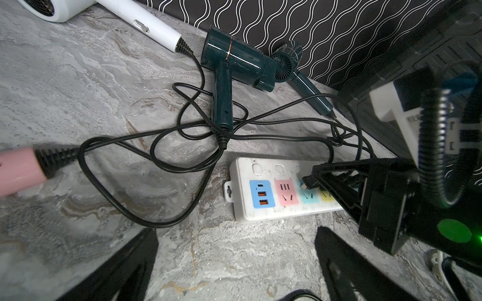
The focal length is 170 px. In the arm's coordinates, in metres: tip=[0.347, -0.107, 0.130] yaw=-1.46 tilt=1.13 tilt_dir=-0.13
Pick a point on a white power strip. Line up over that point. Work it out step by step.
White power strip: pixel (263, 190)
Going straight down, the gripper lands at: (189, 251)
Gap right in the picture ≈ 0.082 m
Gap up in the picture ≈ 0.065 m
Picture right, in the arm's axes = (cos(yaw), sin(yaw)) = (cos(-1.46), sin(-1.46)) = (0.111, -0.994)
Picture up, in the arm's axes = (-sin(yaw), cos(yaw)) = (0.994, 0.111)
Move = gap right * picture right + gap up * picture up = 0.082 * (0.111, -0.994) + 0.065 * (0.994, 0.111) = (0.074, -0.074) m
Goal = tip + move = (0.347, -0.107) + (0.074, -0.074) = (0.421, -0.181) m
Distance to move = sqrt(0.074^2 + (-0.074)^2) = 0.105 m
Lined up before the move (within 0.02 m)? 0.105 >= 0.02, so no
